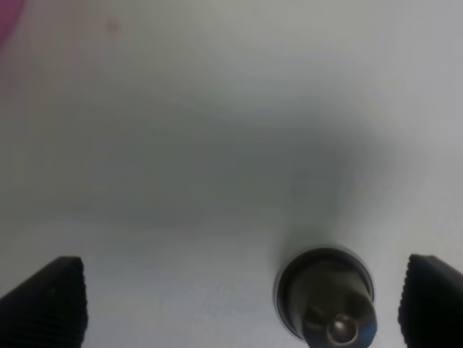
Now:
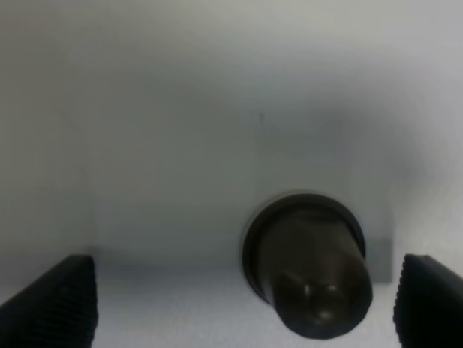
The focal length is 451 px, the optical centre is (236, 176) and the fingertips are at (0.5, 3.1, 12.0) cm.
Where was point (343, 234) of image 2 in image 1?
[355, 279]
